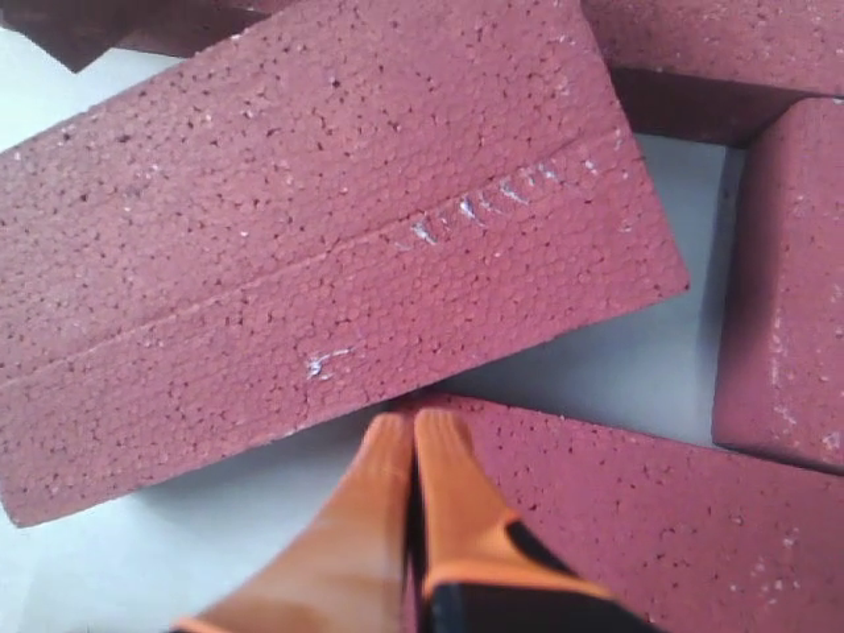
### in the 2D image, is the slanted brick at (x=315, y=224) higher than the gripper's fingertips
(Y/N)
Y

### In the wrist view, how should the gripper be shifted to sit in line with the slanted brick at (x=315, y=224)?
left by 2.9 cm, up by 2.2 cm

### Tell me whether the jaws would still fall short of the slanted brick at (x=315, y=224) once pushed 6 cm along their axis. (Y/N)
Y

